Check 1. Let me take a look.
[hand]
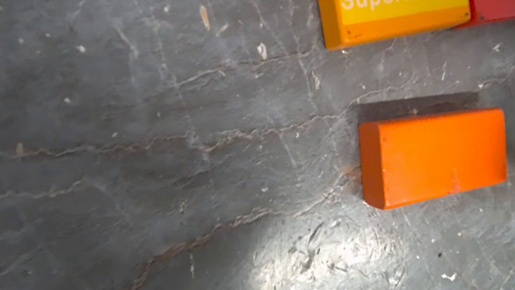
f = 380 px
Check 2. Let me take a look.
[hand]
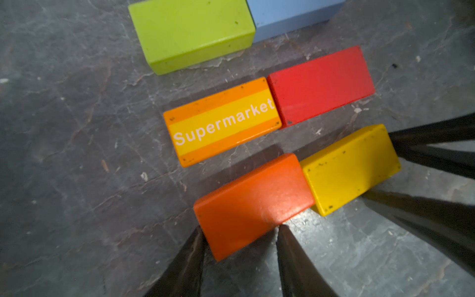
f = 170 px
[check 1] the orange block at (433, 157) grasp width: 1 inch
